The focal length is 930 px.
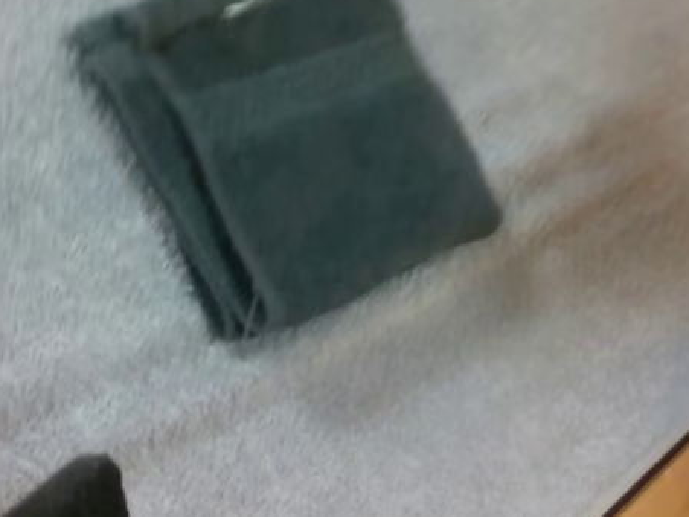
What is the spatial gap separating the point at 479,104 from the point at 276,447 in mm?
209

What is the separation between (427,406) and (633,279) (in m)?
0.161

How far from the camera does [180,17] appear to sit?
380 mm

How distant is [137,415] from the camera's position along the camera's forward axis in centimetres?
33.3

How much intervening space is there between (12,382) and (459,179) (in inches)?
8.13

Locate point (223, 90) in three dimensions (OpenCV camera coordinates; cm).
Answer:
(-4.9, -6.8, 37.8)

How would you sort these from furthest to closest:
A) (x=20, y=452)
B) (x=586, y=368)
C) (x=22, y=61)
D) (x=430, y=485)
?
(x=586, y=368), (x=430, y=485), (x=22, y=61), (x=20, y=452)

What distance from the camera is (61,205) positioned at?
1.114 ft

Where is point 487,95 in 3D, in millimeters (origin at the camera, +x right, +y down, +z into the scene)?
(73, -83, 473)

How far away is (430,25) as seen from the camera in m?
0.466

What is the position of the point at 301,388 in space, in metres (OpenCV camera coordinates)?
(-0.017, 0.052, 0.371)

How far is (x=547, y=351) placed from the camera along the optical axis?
1.472 ft

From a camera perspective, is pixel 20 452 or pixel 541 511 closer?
pixel 20 452

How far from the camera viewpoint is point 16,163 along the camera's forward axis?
1.100 feet

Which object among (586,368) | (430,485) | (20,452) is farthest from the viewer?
(586,368)

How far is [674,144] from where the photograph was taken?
0.548m

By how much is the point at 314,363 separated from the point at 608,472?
17.0 centimetres

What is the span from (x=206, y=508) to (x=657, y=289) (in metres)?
0.287

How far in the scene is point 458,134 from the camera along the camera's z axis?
1.403ft

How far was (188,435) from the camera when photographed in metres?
0.341

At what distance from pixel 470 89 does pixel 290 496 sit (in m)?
0.225

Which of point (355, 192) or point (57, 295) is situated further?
point (355, 192)

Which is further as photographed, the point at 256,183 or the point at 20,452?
the point at 256,183
